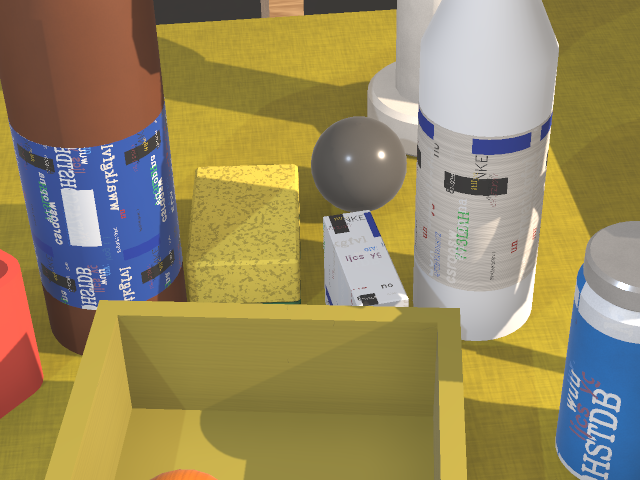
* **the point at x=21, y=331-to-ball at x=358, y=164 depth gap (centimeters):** 12.1
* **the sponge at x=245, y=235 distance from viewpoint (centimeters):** 80.3
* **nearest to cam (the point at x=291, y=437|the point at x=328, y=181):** point at x=291, y=437
